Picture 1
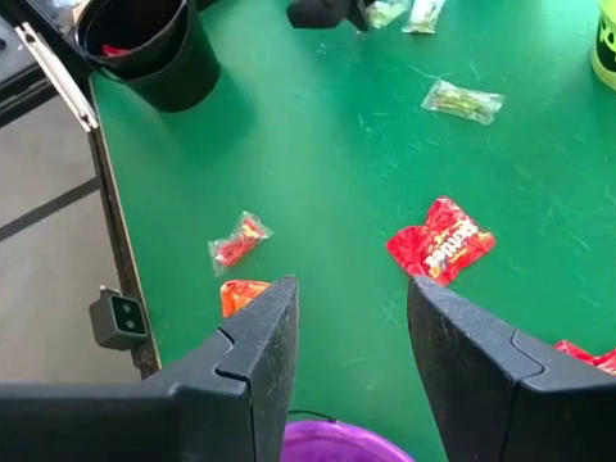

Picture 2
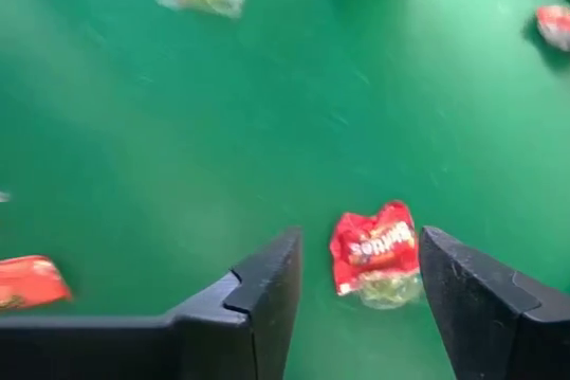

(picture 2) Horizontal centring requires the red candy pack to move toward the left.
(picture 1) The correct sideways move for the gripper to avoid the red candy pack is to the left.
